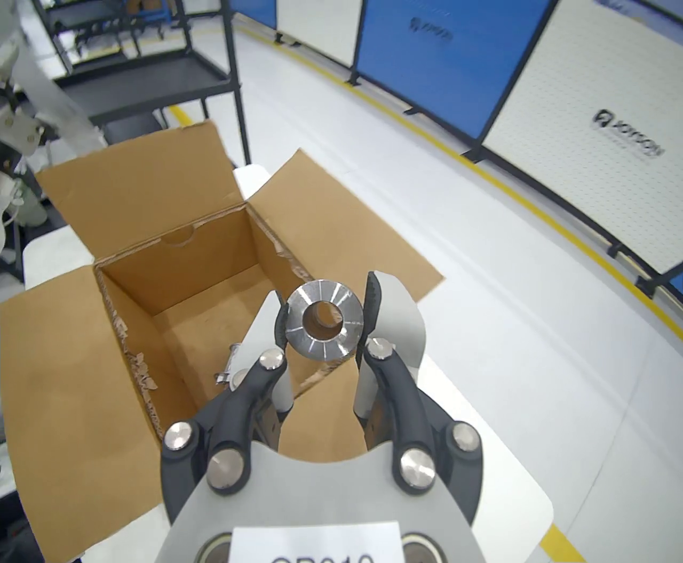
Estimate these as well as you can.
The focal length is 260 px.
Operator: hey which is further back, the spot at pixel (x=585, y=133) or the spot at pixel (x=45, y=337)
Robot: Farther: the spot at pixel (x=585, y=133)
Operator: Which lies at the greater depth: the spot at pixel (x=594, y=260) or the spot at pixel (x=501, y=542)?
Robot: The spot at pixel (x=594, y=260), I'd say.
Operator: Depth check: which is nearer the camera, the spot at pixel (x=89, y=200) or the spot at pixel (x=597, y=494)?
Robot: I'd say the spot at pixel (x=89, y=200).
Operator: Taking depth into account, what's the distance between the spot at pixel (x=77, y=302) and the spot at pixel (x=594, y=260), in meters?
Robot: Approximately 2.319 metres.
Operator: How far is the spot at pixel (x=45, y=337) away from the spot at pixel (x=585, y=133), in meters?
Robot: roughly 2.374 metres
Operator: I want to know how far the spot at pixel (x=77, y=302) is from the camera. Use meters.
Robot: About 0.292 metres from the camera.
